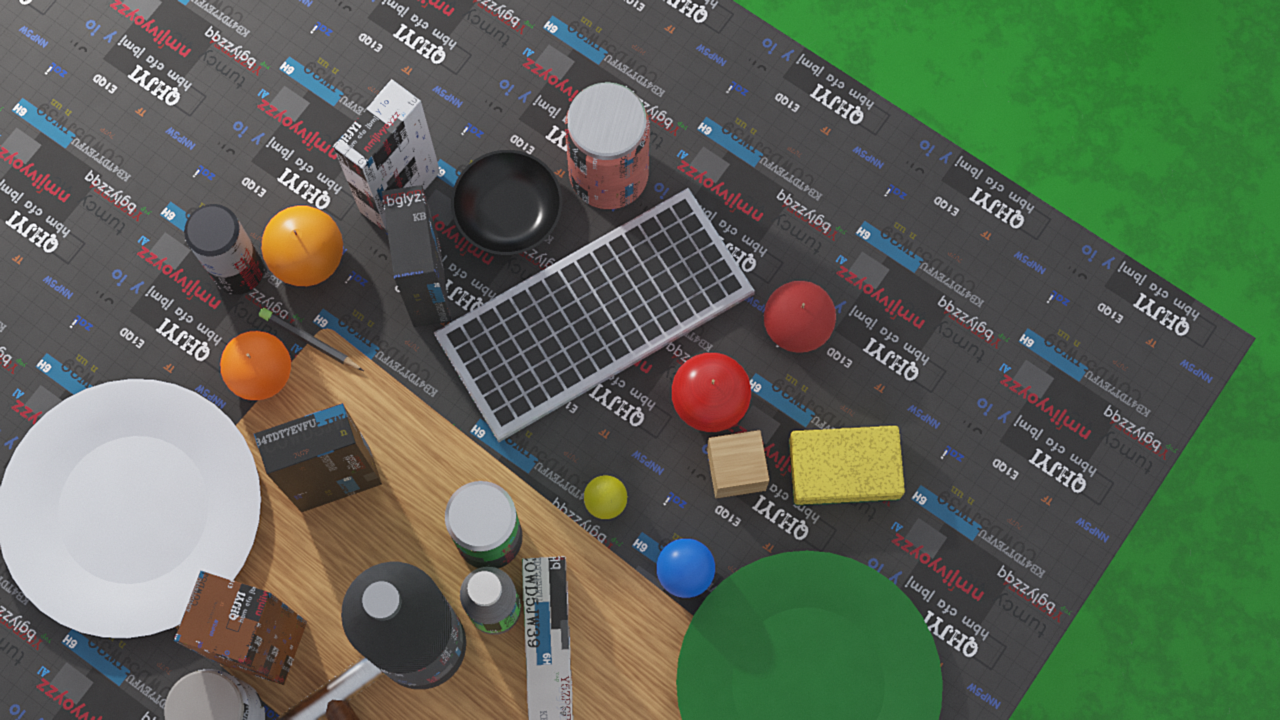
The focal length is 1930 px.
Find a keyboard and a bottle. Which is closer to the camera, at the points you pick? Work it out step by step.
Keyboard: at (593, 314), depth: about 194.7 cm
Bottle: at (490, 600), depth: about 175.1 cm
Depths: 175.1 < 194.7
Answer: bottle
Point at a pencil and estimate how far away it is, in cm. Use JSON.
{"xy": [307, 338], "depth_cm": 194.7}
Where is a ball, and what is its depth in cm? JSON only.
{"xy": [605, 497], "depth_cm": 187.2}
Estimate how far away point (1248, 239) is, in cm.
284.5
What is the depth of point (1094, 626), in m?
2.697
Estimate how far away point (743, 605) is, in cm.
187.7
